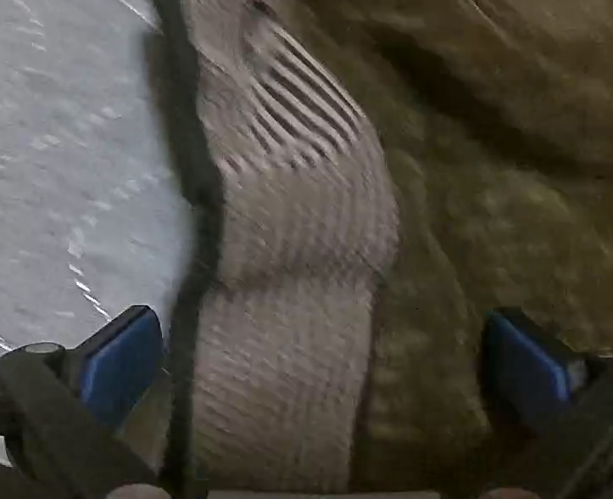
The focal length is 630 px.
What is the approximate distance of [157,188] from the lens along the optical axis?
215 mm

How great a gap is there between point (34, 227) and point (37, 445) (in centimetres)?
14.0

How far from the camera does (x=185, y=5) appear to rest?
168mm

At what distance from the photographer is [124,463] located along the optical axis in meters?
0.07

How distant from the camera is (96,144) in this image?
216 millimetres

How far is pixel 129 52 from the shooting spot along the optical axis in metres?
0.23

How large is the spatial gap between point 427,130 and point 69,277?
0.407 ft

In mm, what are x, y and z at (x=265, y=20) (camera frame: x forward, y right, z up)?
(170, -12, 64)

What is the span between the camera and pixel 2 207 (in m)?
0.20

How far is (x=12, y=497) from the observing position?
2.44 inches

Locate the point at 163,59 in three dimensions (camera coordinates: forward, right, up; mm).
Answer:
(232, -56, 72)

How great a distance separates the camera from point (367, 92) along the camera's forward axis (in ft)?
0.58

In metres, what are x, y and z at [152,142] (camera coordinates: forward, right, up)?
(0.220, -0.056, 0.038)

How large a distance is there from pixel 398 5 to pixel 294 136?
1.99 inches

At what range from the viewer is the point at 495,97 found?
17.4 cm
